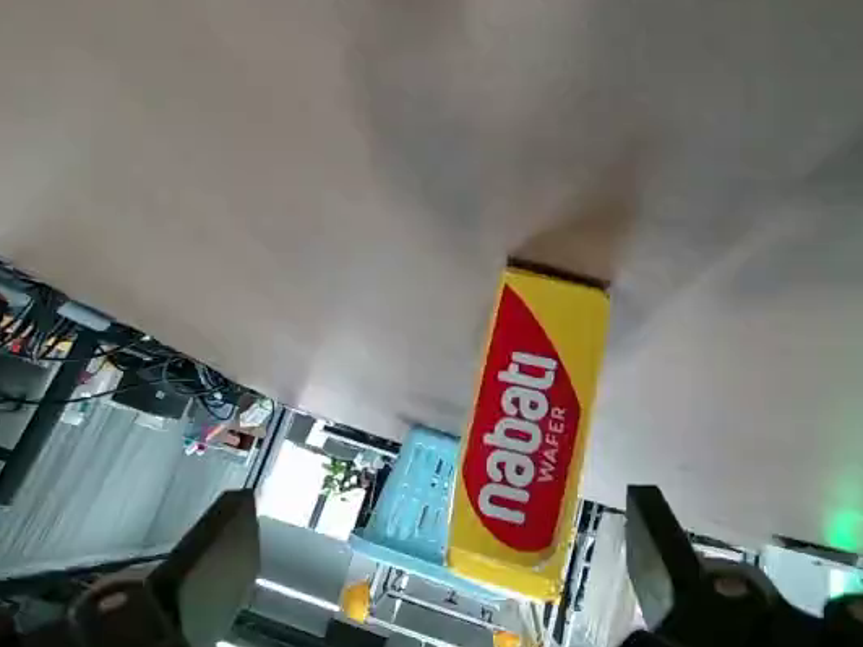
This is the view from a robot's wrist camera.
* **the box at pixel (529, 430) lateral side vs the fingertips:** right
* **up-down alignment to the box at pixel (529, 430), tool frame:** 0.5 cm up
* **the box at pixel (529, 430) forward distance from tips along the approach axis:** 2.6 cm
